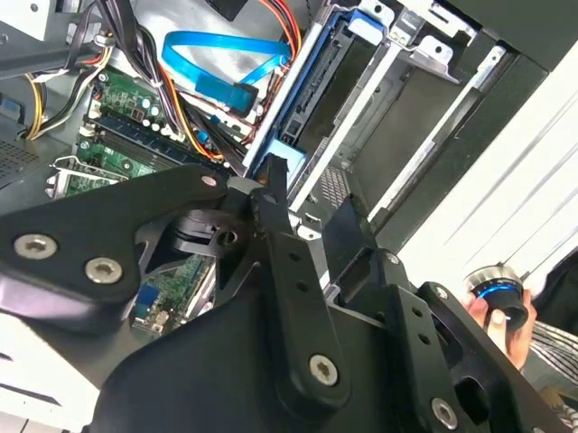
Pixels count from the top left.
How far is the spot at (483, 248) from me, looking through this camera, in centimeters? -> The depth is 41.9 centimeters.
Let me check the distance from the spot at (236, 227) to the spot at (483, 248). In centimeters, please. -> Around 39.8 centimeters, point to point.
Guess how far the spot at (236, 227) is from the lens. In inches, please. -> Depth: 4.3 inches.
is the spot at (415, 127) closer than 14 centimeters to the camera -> nope
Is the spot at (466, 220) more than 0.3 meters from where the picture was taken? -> yep
